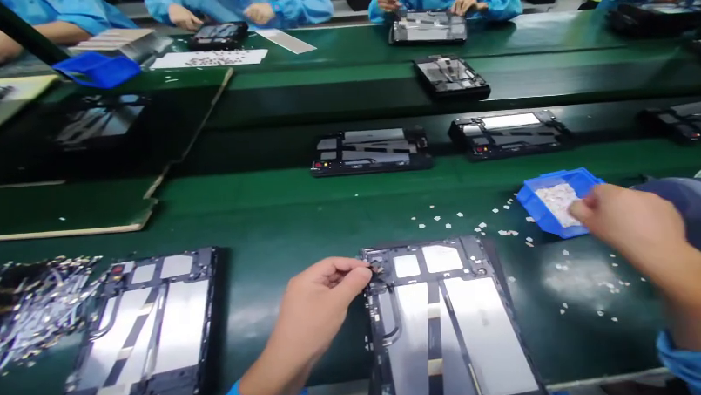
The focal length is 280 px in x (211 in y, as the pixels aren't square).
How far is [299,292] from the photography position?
0.290 meters

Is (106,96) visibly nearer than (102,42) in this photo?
Yes

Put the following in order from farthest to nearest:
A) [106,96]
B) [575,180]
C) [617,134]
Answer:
[106,96] → [617,134] → [575,180]

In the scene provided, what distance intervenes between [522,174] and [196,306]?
625 millimetres

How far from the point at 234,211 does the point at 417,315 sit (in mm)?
406

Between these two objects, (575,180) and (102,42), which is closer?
(575,180)

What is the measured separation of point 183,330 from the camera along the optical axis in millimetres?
422

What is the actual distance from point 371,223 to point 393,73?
64.9 centimetres

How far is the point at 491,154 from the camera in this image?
53.4 cm

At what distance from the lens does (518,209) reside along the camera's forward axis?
1.523 ft

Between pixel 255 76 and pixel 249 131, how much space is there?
24.1 centimetres

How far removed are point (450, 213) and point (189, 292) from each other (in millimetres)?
430

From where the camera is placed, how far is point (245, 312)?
1.508 feet

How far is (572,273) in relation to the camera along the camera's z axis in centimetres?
38.3

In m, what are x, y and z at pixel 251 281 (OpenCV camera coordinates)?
(-0.150, 0.173, 0.479)

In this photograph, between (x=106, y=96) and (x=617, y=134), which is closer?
(x=617, y=134)

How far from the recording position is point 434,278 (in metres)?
0.319

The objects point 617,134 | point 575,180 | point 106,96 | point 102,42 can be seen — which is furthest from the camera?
point 102,42

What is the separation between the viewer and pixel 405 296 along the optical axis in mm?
313

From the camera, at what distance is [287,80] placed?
0.843 metres

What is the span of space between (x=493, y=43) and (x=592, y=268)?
103.5cm

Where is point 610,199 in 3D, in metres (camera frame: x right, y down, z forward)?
(0.290, 0.003, 0.261)

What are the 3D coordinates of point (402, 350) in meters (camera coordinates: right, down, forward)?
(0.055, 0.206, 0.283)
